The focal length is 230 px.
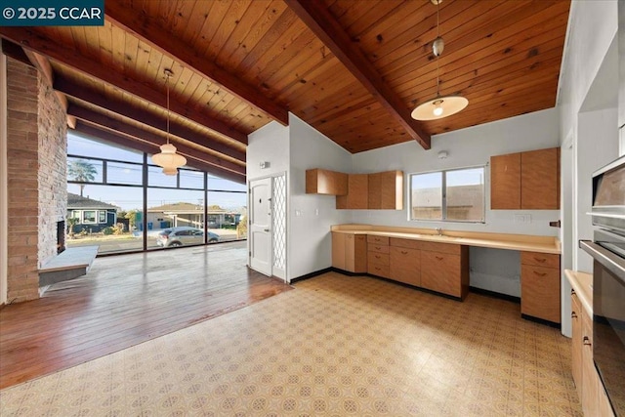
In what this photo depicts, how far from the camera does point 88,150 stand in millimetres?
6066

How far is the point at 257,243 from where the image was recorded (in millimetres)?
5062

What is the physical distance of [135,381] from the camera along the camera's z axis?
183 centimetres

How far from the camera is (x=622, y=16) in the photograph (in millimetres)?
951

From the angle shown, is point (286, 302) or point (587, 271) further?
point (286, 302)

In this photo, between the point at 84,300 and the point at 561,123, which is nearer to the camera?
the point at 561,123

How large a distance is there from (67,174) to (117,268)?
9.07 ft

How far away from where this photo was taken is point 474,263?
12.2 feet

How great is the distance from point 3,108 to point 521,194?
23.0 feet

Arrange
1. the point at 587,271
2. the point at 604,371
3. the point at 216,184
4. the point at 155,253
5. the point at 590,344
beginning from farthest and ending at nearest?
the point at 216,184
the point at 155,253
the point at 587,271
the point at 590,344
the point at 604,371

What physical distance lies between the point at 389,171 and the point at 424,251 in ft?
5.64

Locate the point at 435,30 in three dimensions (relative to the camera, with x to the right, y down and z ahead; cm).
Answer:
(124, -180, 231)

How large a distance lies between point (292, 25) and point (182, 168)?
6.56 metres

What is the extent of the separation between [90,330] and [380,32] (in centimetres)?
459

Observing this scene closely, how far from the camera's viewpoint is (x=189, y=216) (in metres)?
7.91

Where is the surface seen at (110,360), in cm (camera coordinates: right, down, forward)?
(-183, 138, 207)

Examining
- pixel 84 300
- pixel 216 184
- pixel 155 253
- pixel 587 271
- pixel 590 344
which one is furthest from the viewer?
pixel 216 184

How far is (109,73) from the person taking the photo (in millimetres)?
3523

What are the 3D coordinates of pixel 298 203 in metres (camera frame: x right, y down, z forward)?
(-0.27, -0.09, 4.38)

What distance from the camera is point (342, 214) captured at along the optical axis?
17.5 ft

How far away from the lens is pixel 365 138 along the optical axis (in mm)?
4637

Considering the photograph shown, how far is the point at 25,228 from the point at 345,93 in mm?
5013

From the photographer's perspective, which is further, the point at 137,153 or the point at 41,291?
the point at 137,153
